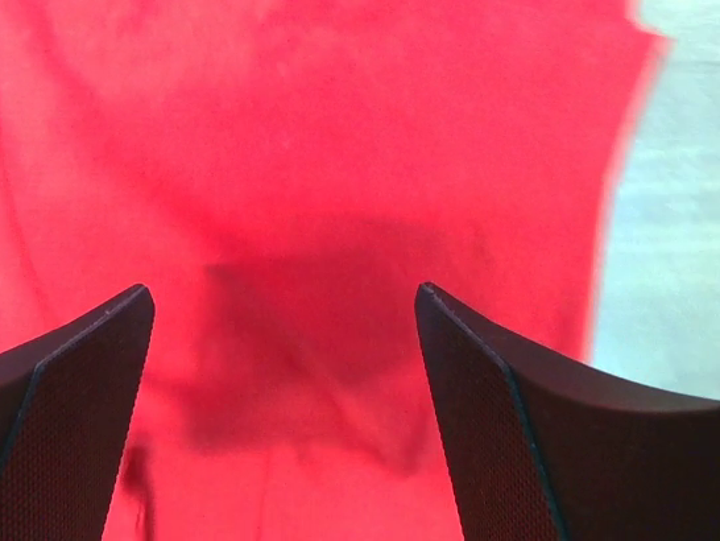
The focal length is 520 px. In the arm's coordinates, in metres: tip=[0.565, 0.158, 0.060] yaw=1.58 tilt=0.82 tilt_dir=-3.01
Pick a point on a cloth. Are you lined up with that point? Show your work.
Cloth: pixel (298, 106)
Going straight down, the gripper lands at: (295, 278)
Offset right in the image ≈ 0.002 m
Offset up in the image ≈ 0.059 m
Image right, in the arm's axes = (cos(yaw), sin(yaw)) = (cos(1.58), sin(1.58)) = (-0.009, 1.000)
Image up, in the arm's axes = (-sin(yaw), cos(yaw)) = (-1.000, -0.009)
Move = offset right * image right + offset up * image up = 0.002 * (-0.009, 1.000) + 0.059 * (-1.000, -0.009) = (-0.059, 0.001) m
Target = tip + move = (0.565, 0.158) + (-0.059, 0.001) = (0.506, 0.159) m
Distance to move = sqrt((-0.059)^2 + 0.001^2) = 0.059 m
Lined up (within 0.02 m)? 0.059 >= 0.02, so no
